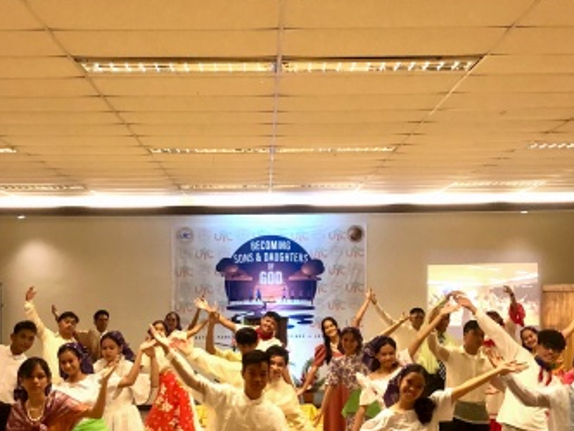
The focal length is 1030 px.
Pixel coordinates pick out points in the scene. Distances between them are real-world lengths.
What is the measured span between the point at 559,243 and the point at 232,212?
4.74m

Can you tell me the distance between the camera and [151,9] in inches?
179

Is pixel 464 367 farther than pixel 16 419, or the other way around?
pixel 464 367

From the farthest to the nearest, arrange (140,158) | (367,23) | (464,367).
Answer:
(140,158) → (464,367) → (367,23)

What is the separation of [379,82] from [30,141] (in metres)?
3.46

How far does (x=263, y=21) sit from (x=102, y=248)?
1054 cm

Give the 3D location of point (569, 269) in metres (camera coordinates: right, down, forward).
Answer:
(4.09, 0.78, 14.90)

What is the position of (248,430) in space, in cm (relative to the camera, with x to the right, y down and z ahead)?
(-19, 106, 505)

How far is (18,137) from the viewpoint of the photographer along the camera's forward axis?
8.18 metres

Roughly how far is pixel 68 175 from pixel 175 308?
425cm

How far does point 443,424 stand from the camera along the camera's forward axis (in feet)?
24.2

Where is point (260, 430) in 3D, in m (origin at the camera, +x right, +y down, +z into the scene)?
(-0.13, 1.06, 5.06)

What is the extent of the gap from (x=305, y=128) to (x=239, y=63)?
7.56ft

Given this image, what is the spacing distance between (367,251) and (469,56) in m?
9.47

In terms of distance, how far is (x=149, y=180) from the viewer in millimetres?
11742

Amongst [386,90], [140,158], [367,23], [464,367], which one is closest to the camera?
[367,23]

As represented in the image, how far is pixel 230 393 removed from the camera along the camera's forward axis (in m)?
5.15

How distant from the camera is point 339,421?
9664 millimetres

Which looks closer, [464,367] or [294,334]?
[464,367]

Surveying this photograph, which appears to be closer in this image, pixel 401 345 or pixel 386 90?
pixel 386 90

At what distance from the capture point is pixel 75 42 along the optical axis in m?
5.11

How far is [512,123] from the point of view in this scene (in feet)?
25.4

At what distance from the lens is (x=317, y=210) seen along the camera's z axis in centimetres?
1472
